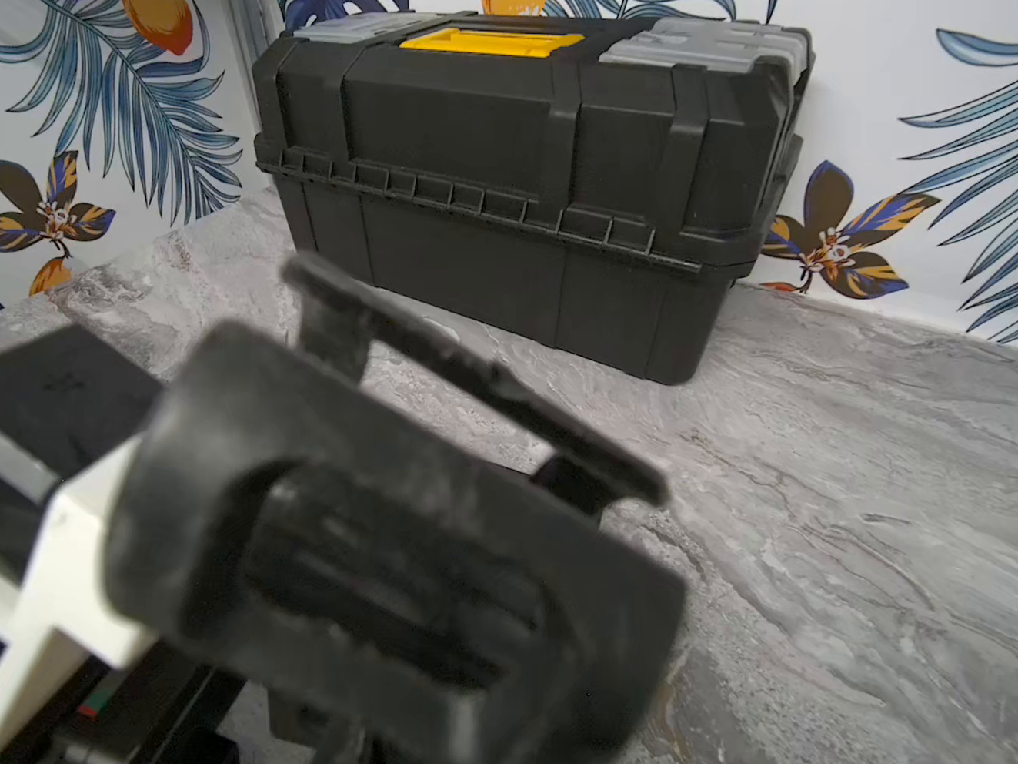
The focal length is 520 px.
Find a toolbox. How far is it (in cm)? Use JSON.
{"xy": [525, 188], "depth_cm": 34.6}
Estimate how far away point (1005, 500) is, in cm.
29.7
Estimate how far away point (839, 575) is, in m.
0.267
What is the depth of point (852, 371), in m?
0.382
